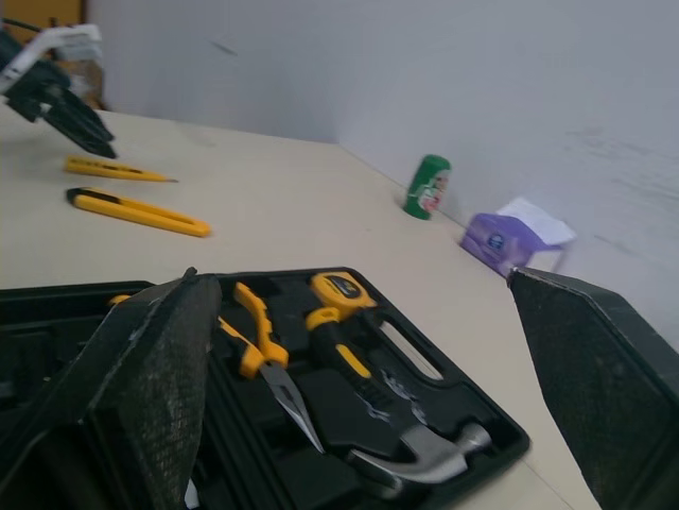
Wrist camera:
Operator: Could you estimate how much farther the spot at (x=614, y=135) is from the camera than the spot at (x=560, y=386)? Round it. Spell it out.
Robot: Fifty-two centimetres.
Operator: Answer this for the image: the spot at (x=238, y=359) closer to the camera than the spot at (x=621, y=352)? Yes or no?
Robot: No.
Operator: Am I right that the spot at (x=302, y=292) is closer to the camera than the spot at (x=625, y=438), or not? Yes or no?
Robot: No.
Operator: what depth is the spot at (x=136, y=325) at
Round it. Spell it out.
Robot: Seven centimetres.
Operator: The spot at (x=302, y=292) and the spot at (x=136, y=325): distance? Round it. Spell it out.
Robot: Thirty centimetres.
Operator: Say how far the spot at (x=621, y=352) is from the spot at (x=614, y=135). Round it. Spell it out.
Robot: Sixty-seven centimetres.
